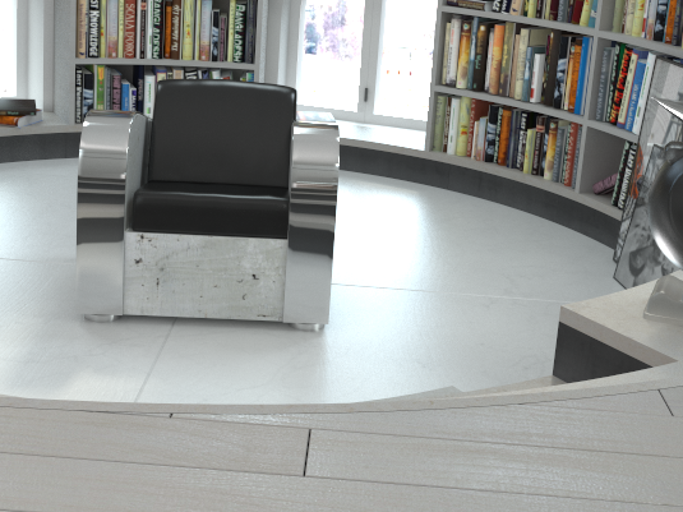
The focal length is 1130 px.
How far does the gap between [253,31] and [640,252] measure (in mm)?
2434

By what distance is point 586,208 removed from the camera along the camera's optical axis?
16.4 ft

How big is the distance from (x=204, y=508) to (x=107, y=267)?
2343mm

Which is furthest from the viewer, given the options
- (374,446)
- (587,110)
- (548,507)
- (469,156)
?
(469,156)

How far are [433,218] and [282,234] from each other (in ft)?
5.27

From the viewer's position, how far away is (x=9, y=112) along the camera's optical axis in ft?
18.1

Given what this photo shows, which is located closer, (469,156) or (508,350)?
(508,350)

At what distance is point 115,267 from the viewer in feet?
11.9

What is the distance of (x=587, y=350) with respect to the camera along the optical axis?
2.57 metres

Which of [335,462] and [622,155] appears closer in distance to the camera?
[335,462]

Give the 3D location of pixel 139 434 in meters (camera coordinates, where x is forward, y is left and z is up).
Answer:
(1.53, 0.27, -0.24)

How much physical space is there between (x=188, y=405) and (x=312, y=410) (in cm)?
18

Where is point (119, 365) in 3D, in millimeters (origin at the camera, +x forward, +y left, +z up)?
(3394, 659, -324)

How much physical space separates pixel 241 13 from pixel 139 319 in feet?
8.06

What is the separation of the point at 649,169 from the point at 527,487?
10.1ft

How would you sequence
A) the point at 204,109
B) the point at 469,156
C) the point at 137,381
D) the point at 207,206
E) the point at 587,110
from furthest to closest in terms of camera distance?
the point at 469,156 > the point at 587,110 > the point at 204,109 > the point at 207,206 > the point at 137,381

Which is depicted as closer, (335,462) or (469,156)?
(335,462)

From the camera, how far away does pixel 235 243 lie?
363 centimetres

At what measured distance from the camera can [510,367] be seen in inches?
141

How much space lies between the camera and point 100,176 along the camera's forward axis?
11.6ft

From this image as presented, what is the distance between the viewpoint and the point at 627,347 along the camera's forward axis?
2.47 metres

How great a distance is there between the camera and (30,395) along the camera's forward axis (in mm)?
3172

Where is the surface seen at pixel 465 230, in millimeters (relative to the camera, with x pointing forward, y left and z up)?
(4981, -544, 114)
